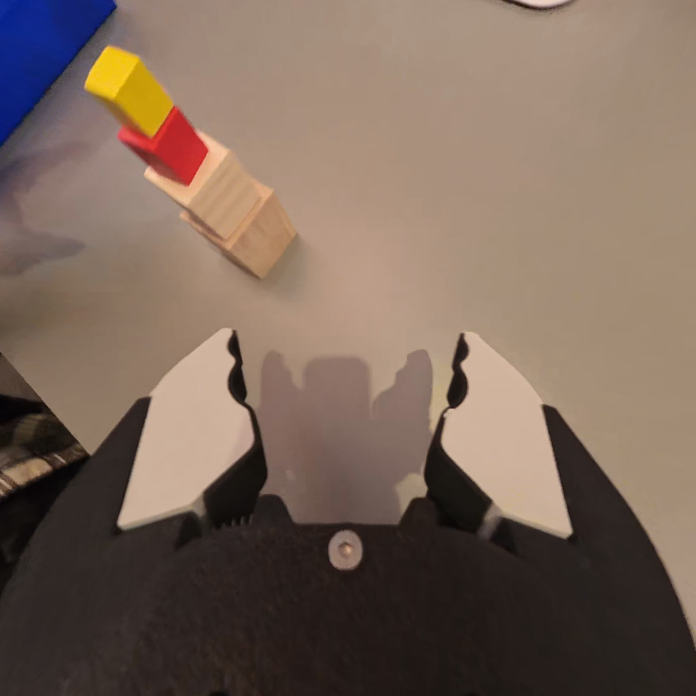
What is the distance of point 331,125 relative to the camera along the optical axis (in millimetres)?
258

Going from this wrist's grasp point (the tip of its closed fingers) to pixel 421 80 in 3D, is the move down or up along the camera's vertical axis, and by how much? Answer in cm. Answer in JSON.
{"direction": "up", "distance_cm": 22.0}

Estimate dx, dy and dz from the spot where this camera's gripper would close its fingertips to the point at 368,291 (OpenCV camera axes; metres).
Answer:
(0.016, -0.035, 0.084)

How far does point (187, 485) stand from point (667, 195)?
0.318m

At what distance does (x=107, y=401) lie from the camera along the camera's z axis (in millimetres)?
253

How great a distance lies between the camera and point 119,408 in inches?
9.85

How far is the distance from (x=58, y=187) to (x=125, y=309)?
0.168 meters

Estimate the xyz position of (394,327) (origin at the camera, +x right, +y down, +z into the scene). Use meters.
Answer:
(0.035, -0.016, 0.220)

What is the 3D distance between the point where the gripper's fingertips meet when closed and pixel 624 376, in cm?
18.5

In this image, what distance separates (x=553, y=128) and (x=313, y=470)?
0.315 meters

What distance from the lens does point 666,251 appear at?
0.640 ft

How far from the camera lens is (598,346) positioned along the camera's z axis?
7.61 inches

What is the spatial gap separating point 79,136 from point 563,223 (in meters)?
0.471

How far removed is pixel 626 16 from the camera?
0.743 ft

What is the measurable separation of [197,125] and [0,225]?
23.9 centimetres

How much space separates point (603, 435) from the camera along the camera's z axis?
0.606 feet

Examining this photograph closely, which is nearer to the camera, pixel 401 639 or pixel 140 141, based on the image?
pixel 401 639

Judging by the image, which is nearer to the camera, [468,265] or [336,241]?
[468,265]

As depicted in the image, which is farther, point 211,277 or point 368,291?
point 211,277

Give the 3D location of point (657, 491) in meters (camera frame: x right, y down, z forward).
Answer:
(0.185, 0.086, 0.175)

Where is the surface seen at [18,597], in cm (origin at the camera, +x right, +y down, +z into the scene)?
(-5.2, 3.9, 4.6)

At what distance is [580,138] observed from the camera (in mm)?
218

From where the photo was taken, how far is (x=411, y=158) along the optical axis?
0.240m

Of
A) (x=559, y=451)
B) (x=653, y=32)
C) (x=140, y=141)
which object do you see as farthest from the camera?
(x=653, y=32)

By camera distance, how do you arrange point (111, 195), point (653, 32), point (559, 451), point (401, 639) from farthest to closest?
point (111, 195), point (653, 32), point (559, 451), point (401, 639)

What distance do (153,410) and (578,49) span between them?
37.5 centimetres

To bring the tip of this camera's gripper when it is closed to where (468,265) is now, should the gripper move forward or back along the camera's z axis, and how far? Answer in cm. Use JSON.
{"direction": "forward", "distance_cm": 7.4}
